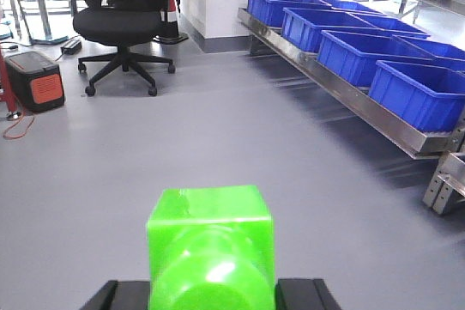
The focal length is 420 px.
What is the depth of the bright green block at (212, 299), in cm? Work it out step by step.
True span ≈ 2.7 cm
Opposite edges: (148, 302), (274, 298)
Span in pixels = sqrt((274 - 148)^2 + (302 - 298)^2) = 126 px
Distance from the camera = focal length * true span / span in pixels = 420 * 2.7 / 126 = 9.0 cm
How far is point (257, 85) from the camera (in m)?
2.649
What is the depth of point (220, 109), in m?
2.405
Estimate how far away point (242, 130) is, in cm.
223.5
